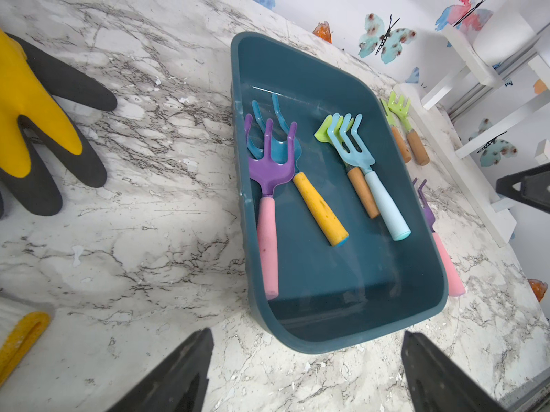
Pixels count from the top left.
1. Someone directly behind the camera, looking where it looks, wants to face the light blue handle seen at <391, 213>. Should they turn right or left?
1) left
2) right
2
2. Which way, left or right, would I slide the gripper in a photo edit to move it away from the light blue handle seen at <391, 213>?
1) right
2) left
2
